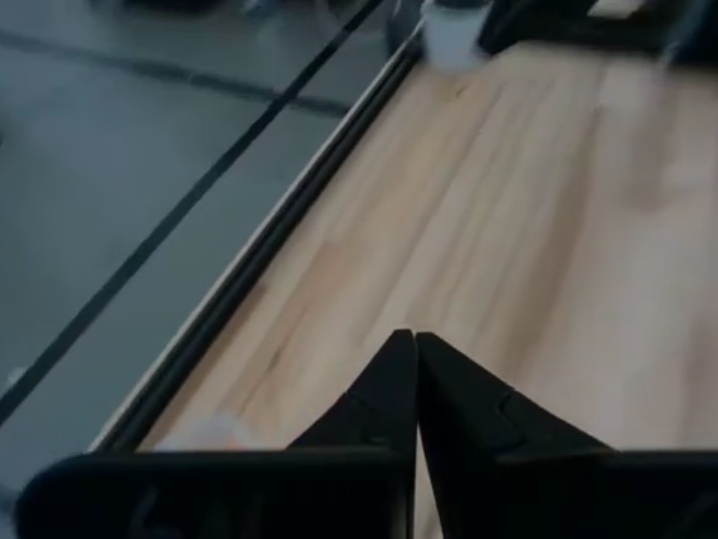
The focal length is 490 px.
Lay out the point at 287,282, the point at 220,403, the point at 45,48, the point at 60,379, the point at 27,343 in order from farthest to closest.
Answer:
the point at 45,48
the point at 27,343
the point at 60,379
the point at 287,282
the point at 220,403

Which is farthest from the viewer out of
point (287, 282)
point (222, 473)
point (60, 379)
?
point (60, 379)

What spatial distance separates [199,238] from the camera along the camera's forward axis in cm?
171.7

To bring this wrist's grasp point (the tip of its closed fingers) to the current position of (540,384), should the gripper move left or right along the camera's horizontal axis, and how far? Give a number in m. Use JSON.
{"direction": "right", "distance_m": 0.135}

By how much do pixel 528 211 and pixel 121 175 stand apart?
6.260ft

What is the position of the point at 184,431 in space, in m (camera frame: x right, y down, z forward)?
(-0.146, 0.137, 0.409)

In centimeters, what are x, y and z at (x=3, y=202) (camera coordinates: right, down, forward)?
(-143.7, -26.9, 198.4)

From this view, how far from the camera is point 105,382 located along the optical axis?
55.72 inches

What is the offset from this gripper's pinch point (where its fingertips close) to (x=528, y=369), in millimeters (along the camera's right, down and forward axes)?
(128, 62, 288)

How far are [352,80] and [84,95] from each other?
1.343 metres

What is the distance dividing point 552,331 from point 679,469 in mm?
407

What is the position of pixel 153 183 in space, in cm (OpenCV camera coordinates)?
(-81.4, -34.0, 193.8)

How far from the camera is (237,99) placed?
87.41 inches

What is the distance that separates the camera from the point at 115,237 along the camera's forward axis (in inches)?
70.13

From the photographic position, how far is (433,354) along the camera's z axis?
0.092 meters

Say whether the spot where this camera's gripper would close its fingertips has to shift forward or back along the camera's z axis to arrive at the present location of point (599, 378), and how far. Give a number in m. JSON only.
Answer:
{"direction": "forward", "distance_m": 0.274}

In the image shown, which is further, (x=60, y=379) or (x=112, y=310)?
(x=112, y=310)

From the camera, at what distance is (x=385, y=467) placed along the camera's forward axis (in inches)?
1.36

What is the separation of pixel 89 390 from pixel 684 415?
1.487 m

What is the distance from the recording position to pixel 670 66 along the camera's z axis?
0.601m

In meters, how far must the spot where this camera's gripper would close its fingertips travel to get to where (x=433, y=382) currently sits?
0.025

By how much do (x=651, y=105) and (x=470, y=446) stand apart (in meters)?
0.638

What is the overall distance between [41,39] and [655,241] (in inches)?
135.29

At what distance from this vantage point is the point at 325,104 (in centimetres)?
210.5

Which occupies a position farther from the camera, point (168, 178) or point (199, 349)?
point (168, 178)

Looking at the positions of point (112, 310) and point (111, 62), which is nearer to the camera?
point (112, 310)

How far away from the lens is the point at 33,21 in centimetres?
297.7
